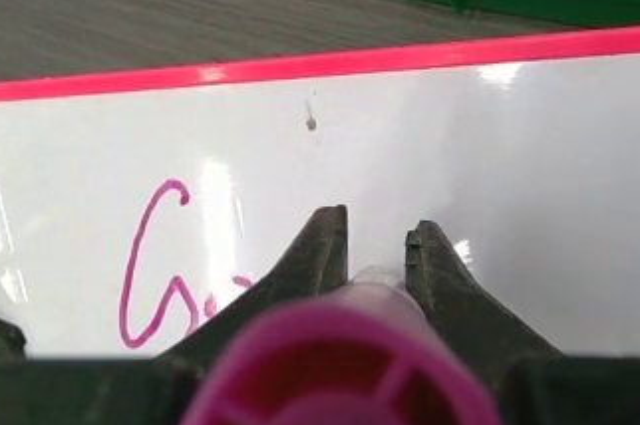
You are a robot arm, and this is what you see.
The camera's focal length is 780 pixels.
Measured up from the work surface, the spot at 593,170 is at 17.0 centimetres.
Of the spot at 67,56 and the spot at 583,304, the spot at 583,304 is higher.
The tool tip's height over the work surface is 19.9 centimetres.
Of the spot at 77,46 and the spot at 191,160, the spot at 77,46 is lower.
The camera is 32.9 centimetres above the work surface.
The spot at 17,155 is 17.7 centimetres above the work surface.
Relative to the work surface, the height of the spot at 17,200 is 17.0 centimetres.
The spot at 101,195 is 16.7 centimetres above the work surface.
